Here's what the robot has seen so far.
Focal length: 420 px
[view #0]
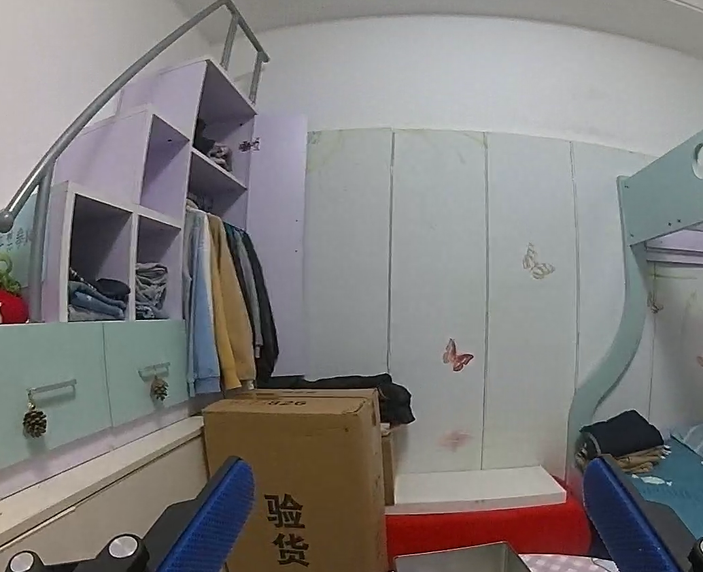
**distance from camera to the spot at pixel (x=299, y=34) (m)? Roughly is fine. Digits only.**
1.9

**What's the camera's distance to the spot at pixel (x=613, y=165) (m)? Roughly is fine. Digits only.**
1.6

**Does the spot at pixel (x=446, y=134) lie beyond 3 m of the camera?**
Nope.

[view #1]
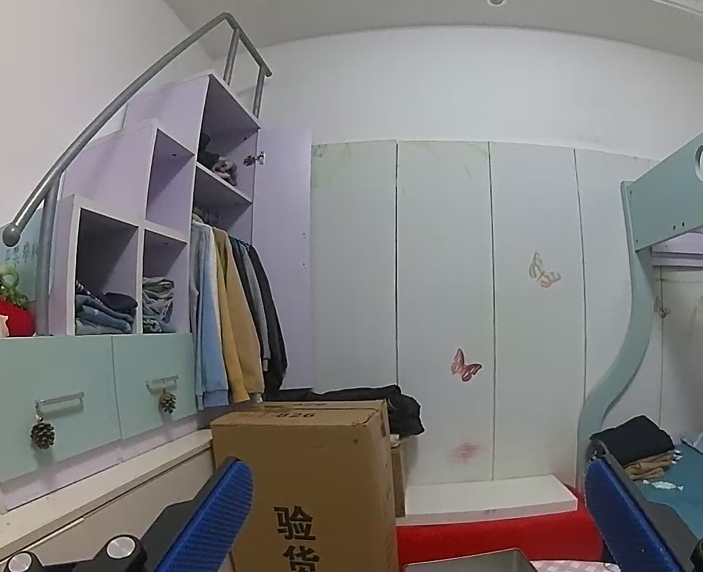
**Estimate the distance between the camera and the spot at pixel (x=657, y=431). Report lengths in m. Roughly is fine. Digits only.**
1.3

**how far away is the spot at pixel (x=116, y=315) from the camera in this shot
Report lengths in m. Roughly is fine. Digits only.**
0.9

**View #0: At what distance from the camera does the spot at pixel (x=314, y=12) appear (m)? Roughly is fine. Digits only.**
1.9

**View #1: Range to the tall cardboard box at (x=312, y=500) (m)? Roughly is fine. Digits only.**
1.0

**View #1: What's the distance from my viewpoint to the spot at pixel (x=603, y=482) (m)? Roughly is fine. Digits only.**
0.1

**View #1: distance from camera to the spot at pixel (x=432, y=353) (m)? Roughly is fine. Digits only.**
1.7

